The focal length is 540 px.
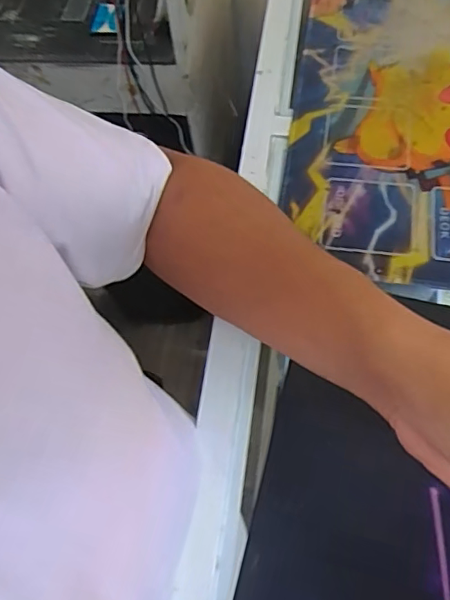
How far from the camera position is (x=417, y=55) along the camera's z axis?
20.82 inches

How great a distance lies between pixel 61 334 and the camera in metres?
0.256

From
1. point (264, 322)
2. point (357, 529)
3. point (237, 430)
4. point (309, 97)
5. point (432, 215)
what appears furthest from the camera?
point (309, 97)

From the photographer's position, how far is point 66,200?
0.927 ft

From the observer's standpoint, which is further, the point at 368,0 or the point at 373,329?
the point at 368,0

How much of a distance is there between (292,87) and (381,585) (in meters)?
0.432

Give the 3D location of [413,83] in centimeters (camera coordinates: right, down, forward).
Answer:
(18.4, -21.1, 51.5)

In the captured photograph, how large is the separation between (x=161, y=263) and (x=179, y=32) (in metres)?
0.684

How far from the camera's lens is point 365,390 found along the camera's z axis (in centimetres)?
26.0

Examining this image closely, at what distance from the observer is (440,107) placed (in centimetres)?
50.0

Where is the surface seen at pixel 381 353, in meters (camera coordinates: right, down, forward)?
(0.068, 0.023, 0.235)

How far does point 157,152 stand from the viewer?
35.7cm

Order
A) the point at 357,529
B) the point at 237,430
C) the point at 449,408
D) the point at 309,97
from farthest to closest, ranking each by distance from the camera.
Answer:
the point at 309,97 → the point at 237,430 → the point at 357,529 → the point at 449,408

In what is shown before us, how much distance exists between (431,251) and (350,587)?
0.254m

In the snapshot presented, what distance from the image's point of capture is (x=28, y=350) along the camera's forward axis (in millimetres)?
238

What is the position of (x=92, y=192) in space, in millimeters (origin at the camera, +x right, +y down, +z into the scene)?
(-72, -60, 299)

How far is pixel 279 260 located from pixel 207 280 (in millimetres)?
60

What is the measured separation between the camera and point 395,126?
1.616ft

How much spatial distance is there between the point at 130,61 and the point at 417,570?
0.885 m

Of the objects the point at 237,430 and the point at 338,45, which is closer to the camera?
the point at 237,430

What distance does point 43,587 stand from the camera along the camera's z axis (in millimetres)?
221

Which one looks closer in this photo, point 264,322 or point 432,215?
point 264,322

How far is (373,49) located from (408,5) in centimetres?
7.7
